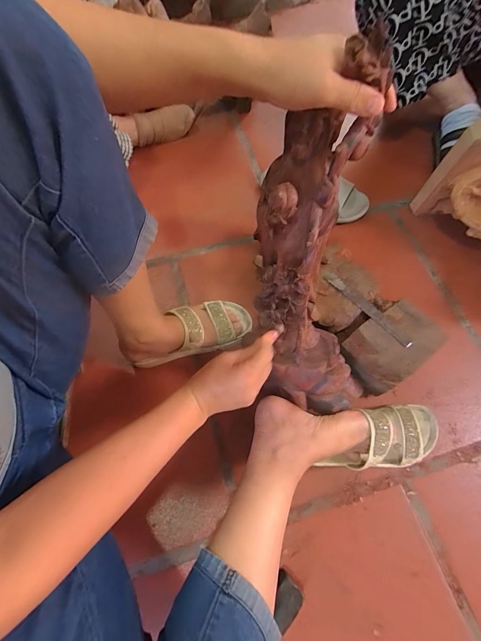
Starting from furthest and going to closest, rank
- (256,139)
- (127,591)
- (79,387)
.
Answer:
(256,139) > (79,387) > (127,591)

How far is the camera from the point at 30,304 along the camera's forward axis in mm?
271

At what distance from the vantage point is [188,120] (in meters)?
0.757

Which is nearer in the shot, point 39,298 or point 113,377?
point 39,298

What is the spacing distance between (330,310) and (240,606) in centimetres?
39.2

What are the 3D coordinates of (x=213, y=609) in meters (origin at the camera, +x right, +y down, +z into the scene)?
(-0.025, 0.272, 0.283)

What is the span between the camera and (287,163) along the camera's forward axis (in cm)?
31.5

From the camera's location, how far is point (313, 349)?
17.87 inches

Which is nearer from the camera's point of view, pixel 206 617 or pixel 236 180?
pixel 206 617

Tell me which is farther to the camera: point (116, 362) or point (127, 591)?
point (116, 362)

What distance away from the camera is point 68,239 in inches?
9.60

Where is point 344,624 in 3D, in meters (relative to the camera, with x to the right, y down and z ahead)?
(0.139, 0.405, 0.400)

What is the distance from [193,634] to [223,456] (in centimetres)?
22.1

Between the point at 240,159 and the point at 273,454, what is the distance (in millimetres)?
691

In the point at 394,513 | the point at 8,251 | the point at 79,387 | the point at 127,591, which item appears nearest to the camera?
the point at 8,251

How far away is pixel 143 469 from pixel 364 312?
396 mm

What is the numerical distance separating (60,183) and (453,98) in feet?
2.840

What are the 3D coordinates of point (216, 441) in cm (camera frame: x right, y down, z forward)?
(-4.0, 19.7, 48.9)

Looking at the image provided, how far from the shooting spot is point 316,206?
319mm

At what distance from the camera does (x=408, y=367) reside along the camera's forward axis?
0.449 meters

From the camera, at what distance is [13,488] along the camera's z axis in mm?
292

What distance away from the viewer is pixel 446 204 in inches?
25.07

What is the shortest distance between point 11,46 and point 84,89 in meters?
0.044
